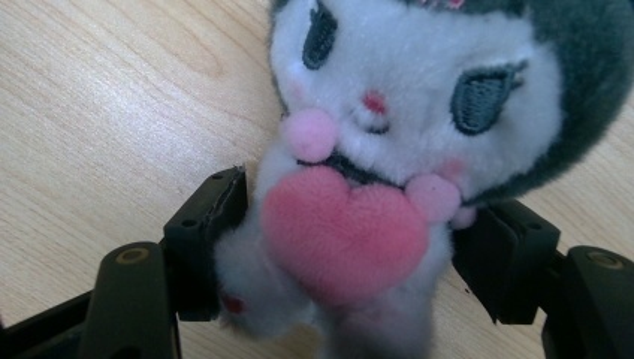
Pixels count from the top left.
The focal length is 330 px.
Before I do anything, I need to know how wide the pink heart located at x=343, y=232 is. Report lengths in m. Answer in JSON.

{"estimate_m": 0.028}

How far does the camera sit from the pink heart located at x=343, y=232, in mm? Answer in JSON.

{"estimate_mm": 58}

